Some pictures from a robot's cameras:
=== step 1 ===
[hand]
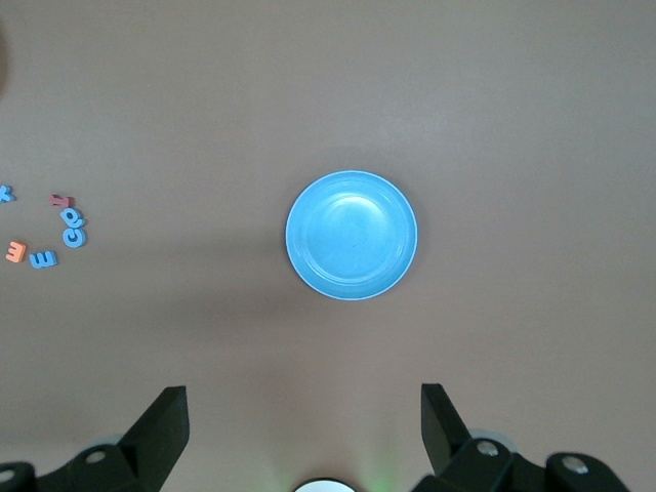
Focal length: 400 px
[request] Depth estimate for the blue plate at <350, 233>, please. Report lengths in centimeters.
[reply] 61.4
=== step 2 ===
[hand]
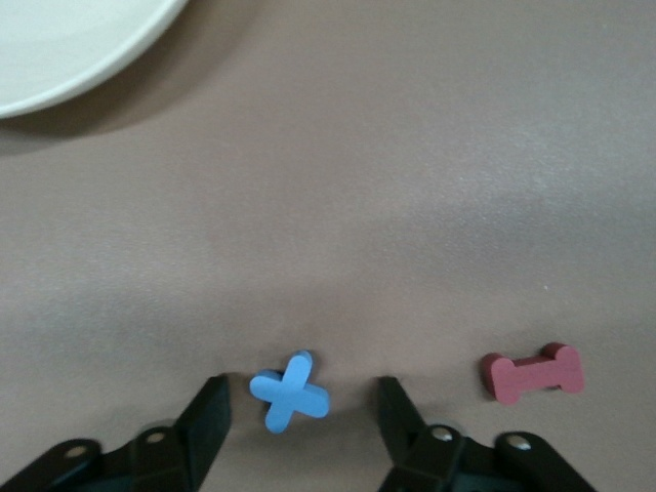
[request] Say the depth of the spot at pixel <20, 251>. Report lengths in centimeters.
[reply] 15.9
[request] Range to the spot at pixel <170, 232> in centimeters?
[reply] 15.7
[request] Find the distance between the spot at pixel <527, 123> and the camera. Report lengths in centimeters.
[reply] 15.3
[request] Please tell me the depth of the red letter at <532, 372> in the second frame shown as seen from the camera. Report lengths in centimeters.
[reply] 14.2
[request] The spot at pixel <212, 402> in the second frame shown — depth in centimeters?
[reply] 13.6
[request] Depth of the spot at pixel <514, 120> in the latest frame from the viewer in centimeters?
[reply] 15.3
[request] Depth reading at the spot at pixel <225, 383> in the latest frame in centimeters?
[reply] 15.0
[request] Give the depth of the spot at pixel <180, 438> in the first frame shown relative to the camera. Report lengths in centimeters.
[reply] 13.9
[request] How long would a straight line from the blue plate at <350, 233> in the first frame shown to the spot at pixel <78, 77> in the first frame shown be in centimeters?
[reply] 47.3
